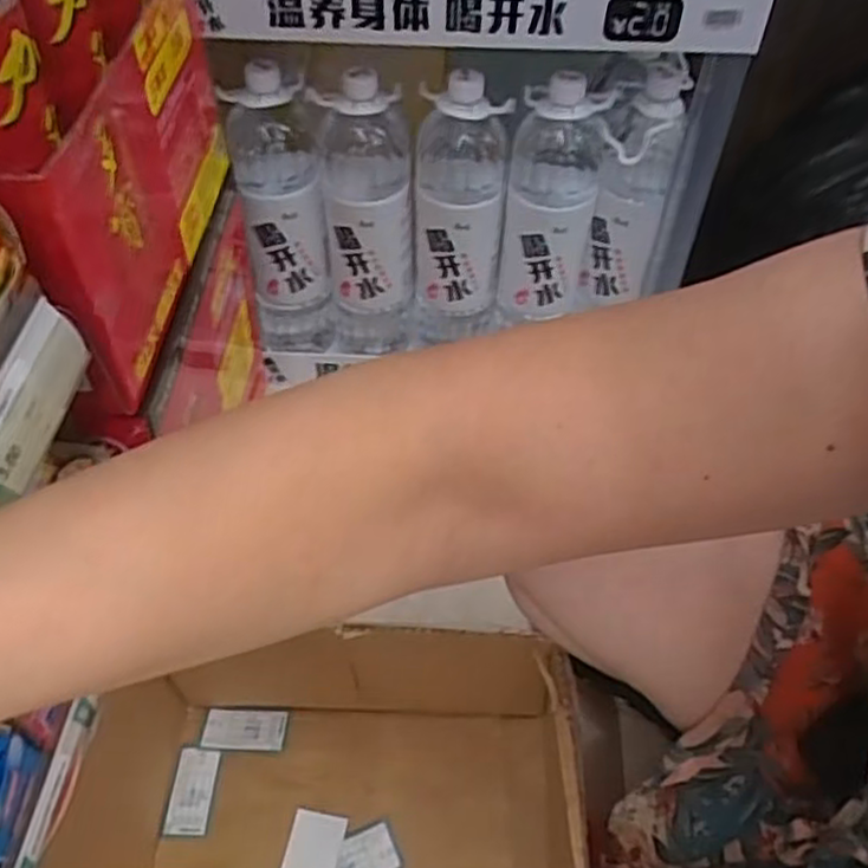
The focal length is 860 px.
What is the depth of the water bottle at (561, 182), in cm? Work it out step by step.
Edges: (570, 71), (531, 321)
Actual size ≈ 25.5 cm
Size in pixels = √((570 − 531)² + (321 − 71)²) = 253 px
Depth = focal length × actual size / size in pixels = 860 × 25.5 / 253 = 86.7 cm
